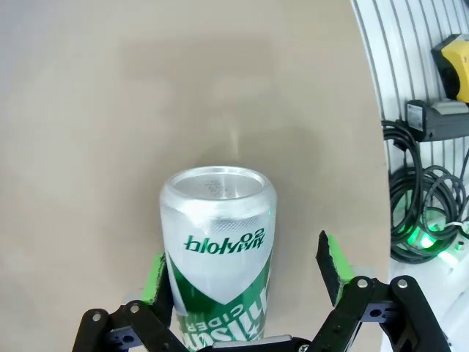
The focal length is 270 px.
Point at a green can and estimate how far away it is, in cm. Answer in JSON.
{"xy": [215, 254], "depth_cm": 9.6}
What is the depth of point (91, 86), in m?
0.115
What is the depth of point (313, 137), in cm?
13.9
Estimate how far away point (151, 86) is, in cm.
12.0
